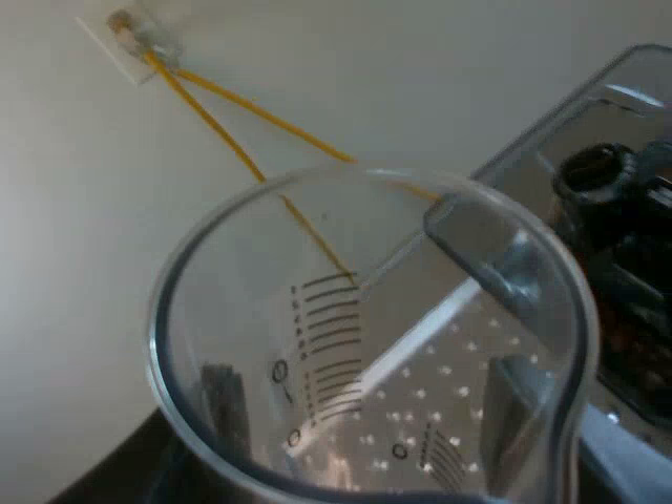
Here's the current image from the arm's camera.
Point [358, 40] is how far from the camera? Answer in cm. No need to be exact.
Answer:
The depth of point [358, 40] is 95cm.
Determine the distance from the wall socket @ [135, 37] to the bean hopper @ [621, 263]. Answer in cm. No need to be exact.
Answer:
The distance from the wall socket @ [135, 37] to the bean hopper @ [621, 263] is 76cm.
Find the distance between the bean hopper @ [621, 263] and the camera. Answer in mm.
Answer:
The distance between the lens and the bean hopper @ [621, 263] is 264mm.
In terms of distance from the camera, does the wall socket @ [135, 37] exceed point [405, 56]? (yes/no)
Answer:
No.
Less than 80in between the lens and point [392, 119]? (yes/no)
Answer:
Yes.
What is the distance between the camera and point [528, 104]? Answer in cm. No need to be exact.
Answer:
The camera sees point [528, 104] at a depth of 108cm.
